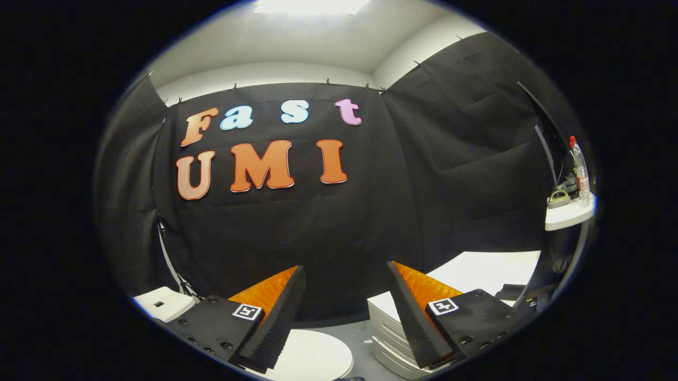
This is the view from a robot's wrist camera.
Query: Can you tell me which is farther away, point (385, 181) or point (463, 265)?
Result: point (385, 181)
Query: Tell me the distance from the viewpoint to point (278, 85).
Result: around 1065mm
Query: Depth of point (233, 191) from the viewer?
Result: around 890mm
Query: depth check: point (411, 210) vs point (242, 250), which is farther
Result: point (411, 210)
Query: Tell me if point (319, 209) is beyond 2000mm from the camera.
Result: no
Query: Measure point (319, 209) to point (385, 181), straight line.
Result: around 520mm
